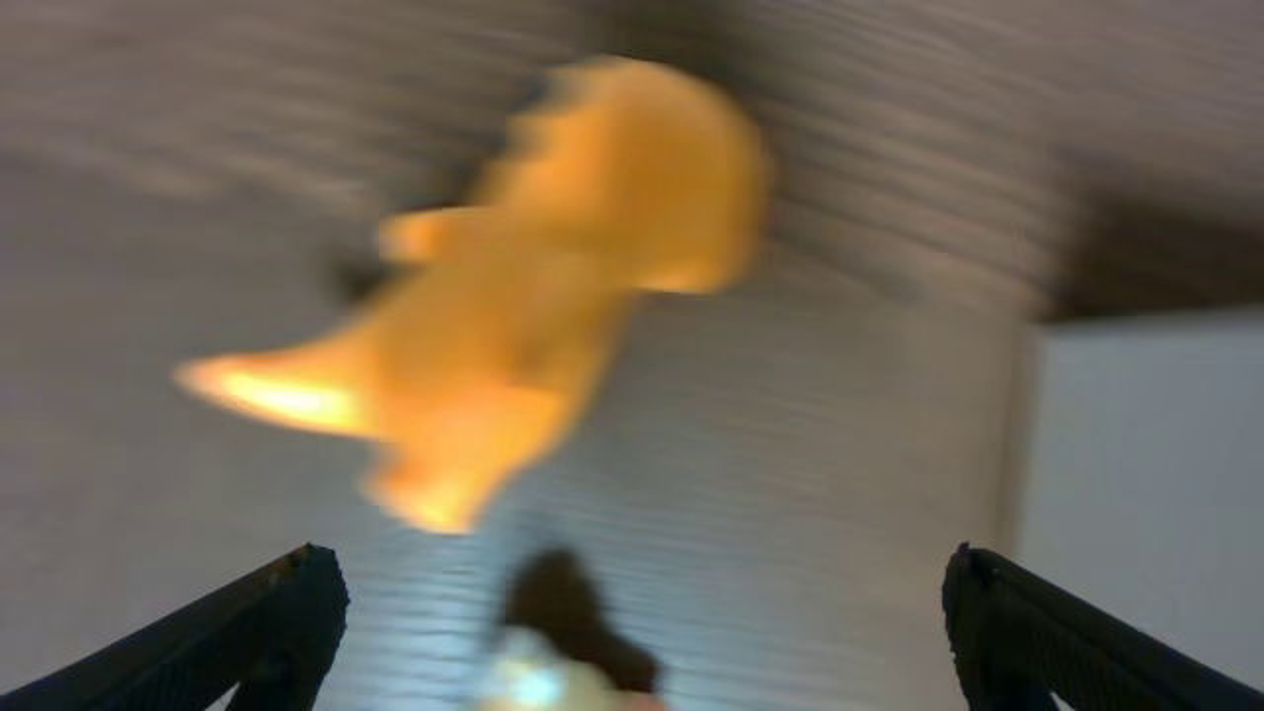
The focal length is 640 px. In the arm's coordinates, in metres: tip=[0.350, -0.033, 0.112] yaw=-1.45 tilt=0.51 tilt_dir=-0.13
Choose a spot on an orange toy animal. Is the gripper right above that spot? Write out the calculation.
Orange toy animal: pixel (613, 214)
Where the gripper would land: (584, 470)
Error right in the image ≈ 0.002 m
Error up in the image ≈ 0.070 m
Image right, in the arm's axes = (cos(yaw), sin(yaw)) = (cos(-1.45), sin(-1.45)) = (0.121, -0.993)
Image up, in the arm's axes = (-sin(yaw), cos(yaw)) = (0.993, 0.121)
Move = error right * image right + error up * image up = 0.002 * (0.121, -0.993) + 0.070 * (0.993, 0.121) = (0.070, 0.006) m
New position = tip + move = (0.350, -0.033) + (0.070, 0.006) = (0.420, -0.027) m
Length of the move = sqrt(0.070^2 + 0.006^2) = 0.070 m
Lined up (within 0.02 m)? 0.070 >= 0.02, so no
